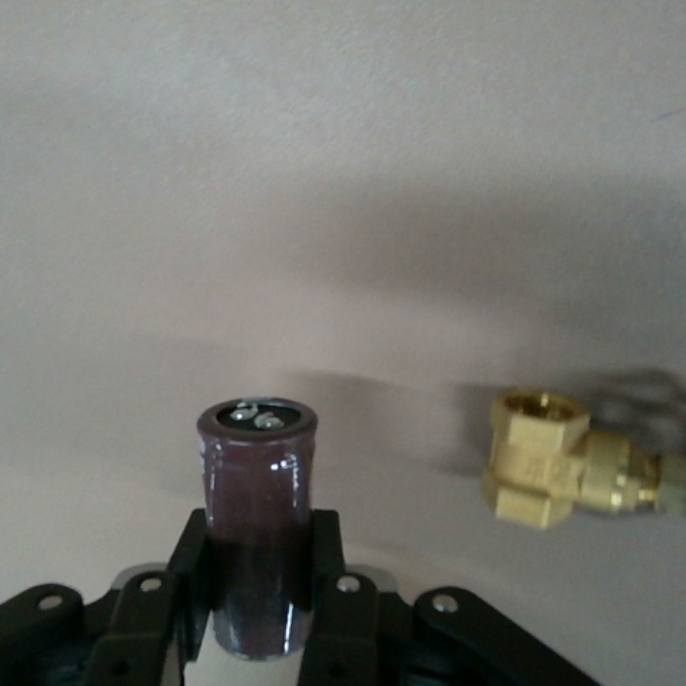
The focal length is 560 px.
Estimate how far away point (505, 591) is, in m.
0.20
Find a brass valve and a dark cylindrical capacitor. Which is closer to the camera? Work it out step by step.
Brass valve: pixel (568, 459), depth ≈ 15.4 cm
Dark cylindrical capacitor: pixel (253, 532), depth ≈ 13.1 cm
Depths: 13.1 < 15.4
Answer: dark cylindrical capacitor
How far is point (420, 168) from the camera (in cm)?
16.1
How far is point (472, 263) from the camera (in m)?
0.17
